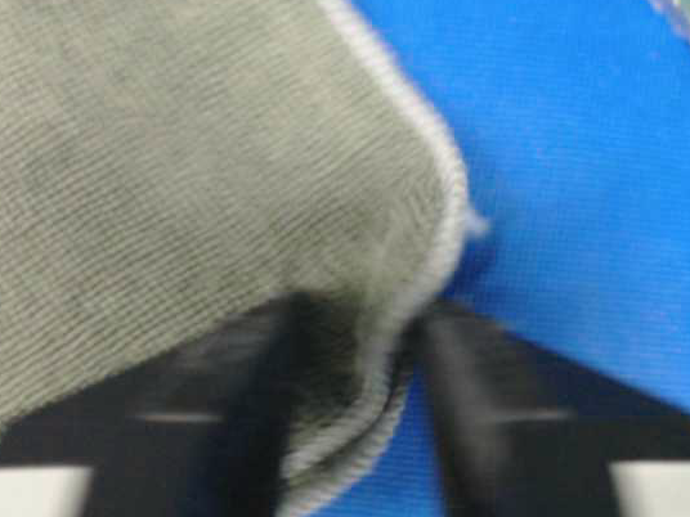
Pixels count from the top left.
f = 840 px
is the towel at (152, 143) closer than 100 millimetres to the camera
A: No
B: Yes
A
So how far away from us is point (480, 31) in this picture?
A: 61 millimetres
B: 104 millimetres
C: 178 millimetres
C
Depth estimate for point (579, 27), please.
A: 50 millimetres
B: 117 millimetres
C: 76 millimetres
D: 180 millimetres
D
